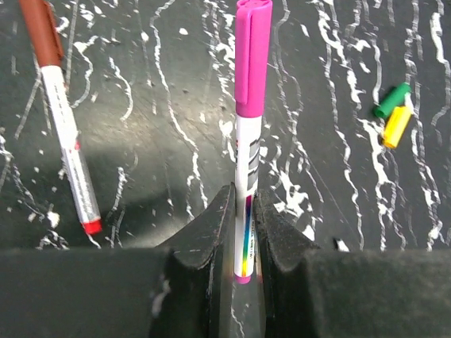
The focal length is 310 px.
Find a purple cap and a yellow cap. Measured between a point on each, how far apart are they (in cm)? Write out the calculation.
Purple cap: at (252, 9), depth ~ 9.7 cm
Yellow cap: at (395, 125), depth ~ 28.8 cm
Gap in the image plane ~ 13.7 cm
Depth gap = 28.8 - 9.7 = 19.1 cm
Total distance = sqrt(gap in the image plane**2 + depth gap**2) = sqrt(13.7**2 + 19.1**2) = 23.5 cm
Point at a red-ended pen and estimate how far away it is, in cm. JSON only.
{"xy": [40, 20], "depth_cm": 17.3}
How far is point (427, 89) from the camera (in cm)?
31.9
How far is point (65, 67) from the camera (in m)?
0.187
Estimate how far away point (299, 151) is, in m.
0.255
